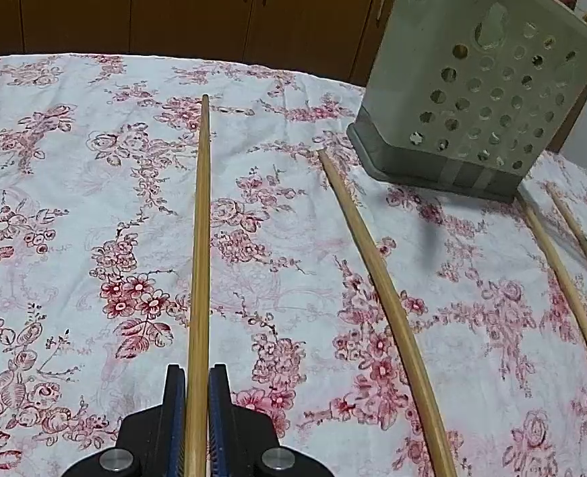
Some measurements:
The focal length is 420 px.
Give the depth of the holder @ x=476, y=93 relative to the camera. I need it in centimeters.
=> roughly 20.9 centimetres
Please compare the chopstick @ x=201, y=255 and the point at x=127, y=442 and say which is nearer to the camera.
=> the point at x=127, y=442
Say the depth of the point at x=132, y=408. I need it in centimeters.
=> roughly 11.4 centimetres
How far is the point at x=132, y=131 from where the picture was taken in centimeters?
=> roughly 21.5 centimetres
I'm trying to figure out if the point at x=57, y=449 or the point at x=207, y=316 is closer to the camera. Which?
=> the point at x=57, y=449
